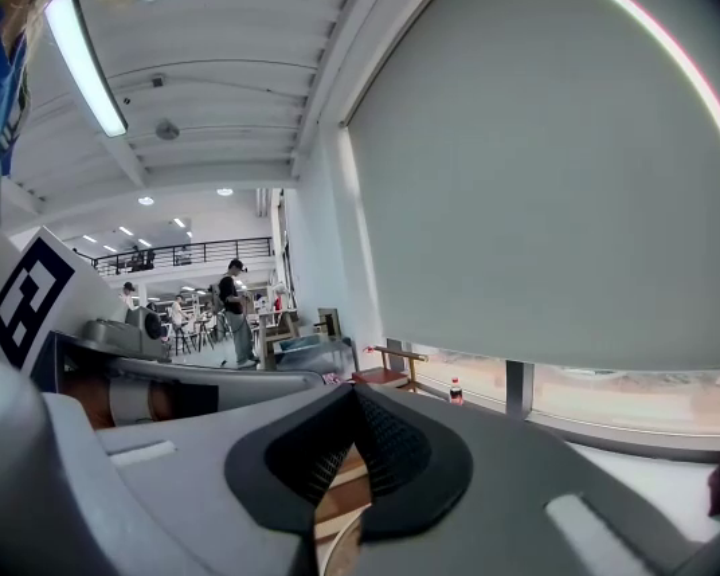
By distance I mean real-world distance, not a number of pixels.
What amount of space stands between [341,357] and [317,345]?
0.618 feet

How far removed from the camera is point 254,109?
4.805 ft

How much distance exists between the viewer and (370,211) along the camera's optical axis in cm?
137.5

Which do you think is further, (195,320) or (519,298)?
(195,320)

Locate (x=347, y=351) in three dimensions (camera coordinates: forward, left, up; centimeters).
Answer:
(135.1, 8.5, -43.1)

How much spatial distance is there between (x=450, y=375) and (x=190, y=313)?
183.97 inches

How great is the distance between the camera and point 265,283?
370.3cm

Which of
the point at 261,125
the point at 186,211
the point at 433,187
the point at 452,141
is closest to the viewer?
the point at 452,141

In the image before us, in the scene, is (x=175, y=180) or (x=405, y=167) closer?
(x=405, y=167)

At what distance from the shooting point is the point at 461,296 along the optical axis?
82.2cm

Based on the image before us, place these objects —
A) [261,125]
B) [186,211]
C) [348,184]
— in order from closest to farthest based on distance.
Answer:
[348,184] < [261,125] < [186,211]

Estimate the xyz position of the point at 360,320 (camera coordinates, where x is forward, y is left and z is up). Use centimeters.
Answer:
(139.5, -0.5, -22.4)

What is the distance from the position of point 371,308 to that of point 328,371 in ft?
1.72

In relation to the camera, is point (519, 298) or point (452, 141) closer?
point (519, 298)

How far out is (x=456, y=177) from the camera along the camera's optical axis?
0.75m

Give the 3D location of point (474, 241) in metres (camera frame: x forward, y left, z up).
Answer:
(0.731, -0.452, 0.182)

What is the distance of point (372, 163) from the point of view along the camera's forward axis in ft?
4.11

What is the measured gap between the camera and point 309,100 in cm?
142.1

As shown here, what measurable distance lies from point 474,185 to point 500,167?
0.12 meters

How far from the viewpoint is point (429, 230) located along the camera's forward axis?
0.94m

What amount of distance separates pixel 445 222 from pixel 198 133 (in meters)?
2.62

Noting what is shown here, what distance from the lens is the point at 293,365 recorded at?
1206 millimetres

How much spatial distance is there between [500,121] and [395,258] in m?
0.84
